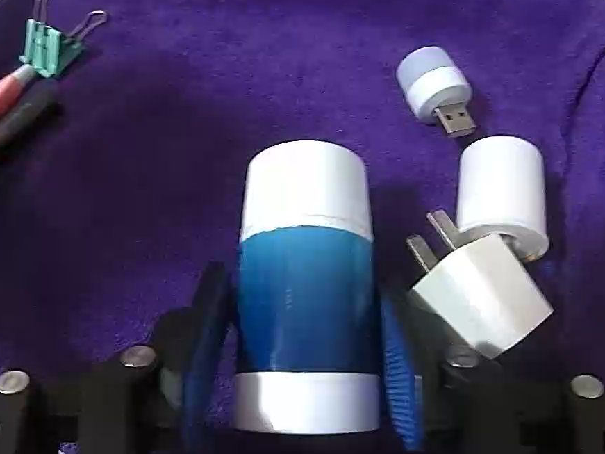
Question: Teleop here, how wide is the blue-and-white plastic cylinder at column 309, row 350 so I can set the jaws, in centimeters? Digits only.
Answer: 3.3

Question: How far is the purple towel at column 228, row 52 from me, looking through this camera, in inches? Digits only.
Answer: 7.5

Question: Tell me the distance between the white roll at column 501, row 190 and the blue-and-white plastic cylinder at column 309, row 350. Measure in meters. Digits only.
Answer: 0.068

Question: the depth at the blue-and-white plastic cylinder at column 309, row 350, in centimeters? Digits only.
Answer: 8.5

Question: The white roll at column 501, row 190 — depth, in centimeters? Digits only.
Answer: 11.0

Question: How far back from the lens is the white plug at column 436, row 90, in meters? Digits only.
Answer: 0.141

